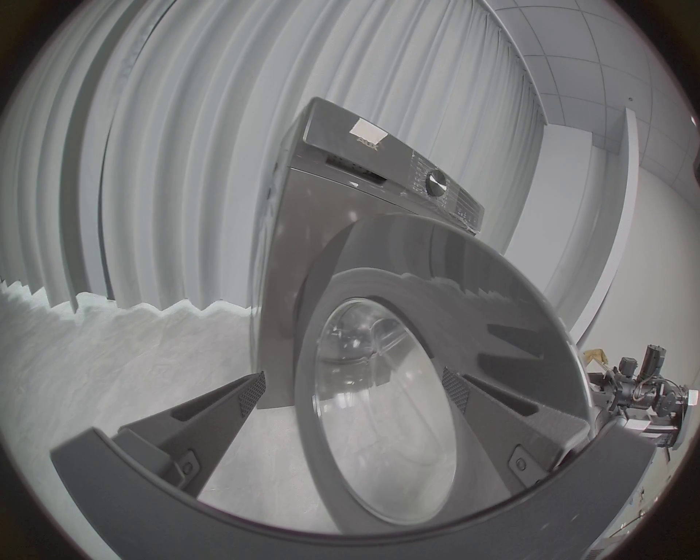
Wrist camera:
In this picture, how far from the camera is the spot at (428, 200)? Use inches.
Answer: approximately 15 inches
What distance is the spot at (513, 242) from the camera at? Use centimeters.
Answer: approximately 197 centimeters
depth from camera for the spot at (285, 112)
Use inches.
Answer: approximately 23 inches
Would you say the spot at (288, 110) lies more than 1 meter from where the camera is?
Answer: no
